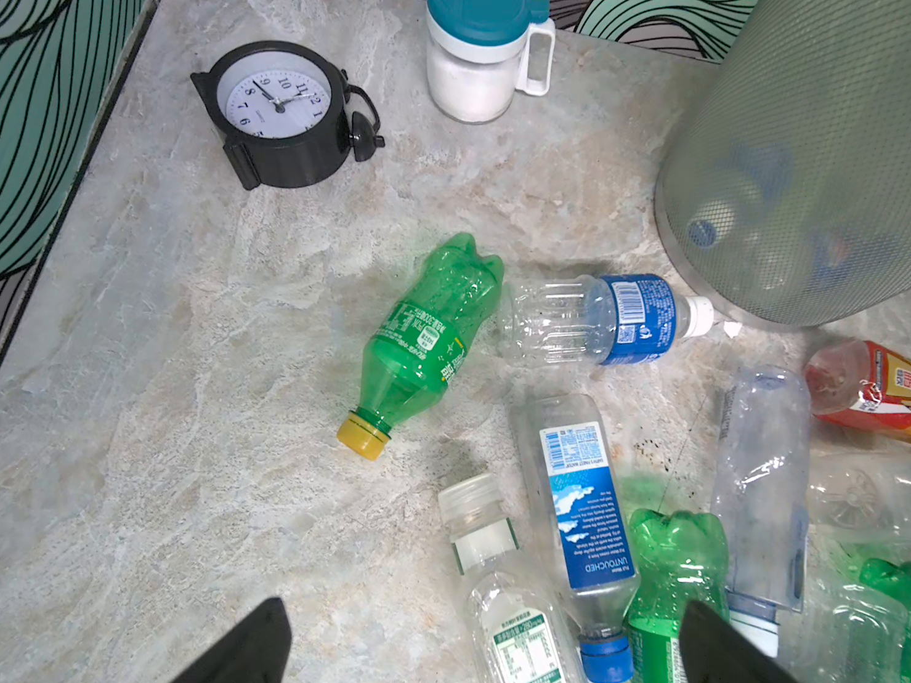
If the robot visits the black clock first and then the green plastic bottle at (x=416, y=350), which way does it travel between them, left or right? right
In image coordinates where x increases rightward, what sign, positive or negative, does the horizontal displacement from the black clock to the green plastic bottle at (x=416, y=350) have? positive
